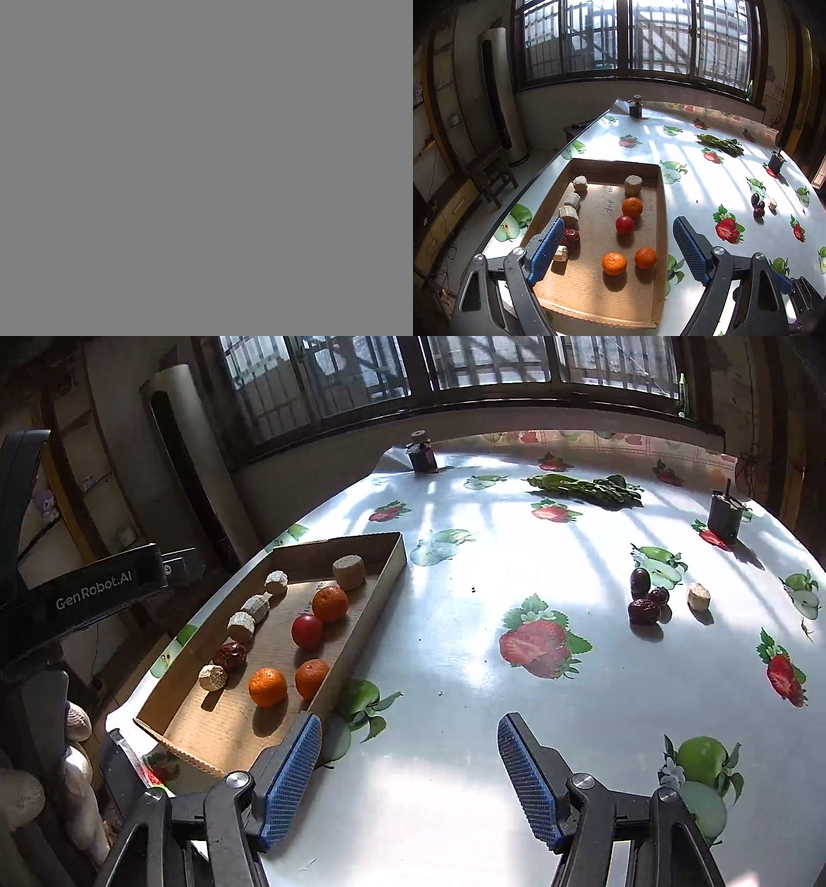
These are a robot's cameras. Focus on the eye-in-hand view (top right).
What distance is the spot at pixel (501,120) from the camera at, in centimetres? Approximately 129.9 centimetres.
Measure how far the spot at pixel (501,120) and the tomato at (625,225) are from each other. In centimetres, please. Approximately 179.3 centimetres.
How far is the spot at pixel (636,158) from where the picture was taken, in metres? Approximately 0.421 metres.
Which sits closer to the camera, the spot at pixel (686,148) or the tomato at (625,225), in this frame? The tomato at (625,225).
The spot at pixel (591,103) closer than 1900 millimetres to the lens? Yes.
